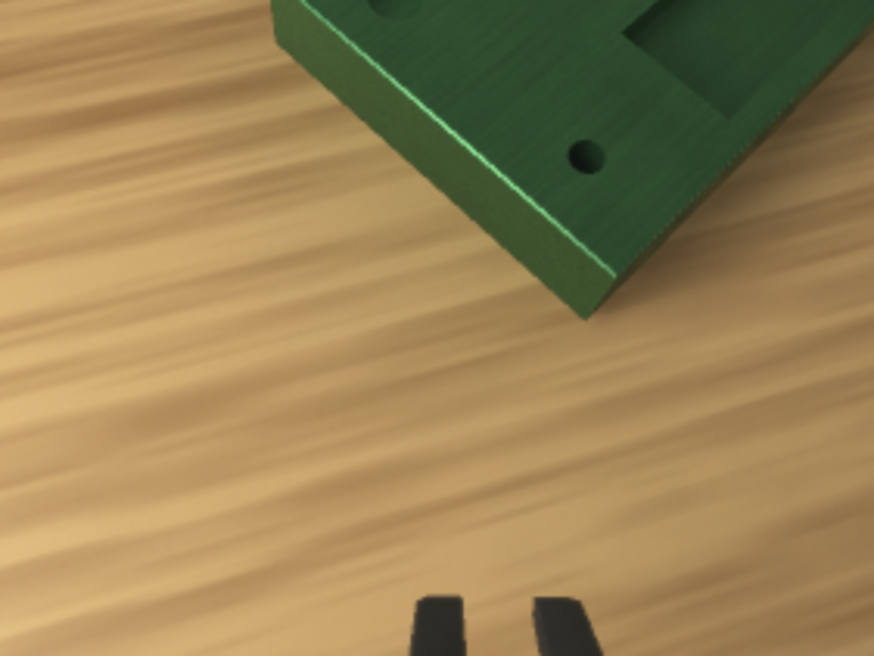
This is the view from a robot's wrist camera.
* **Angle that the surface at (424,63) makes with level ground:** 0°
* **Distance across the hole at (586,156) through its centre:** 8 mm
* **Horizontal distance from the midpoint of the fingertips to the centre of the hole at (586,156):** 94 mm
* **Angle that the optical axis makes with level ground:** 70°
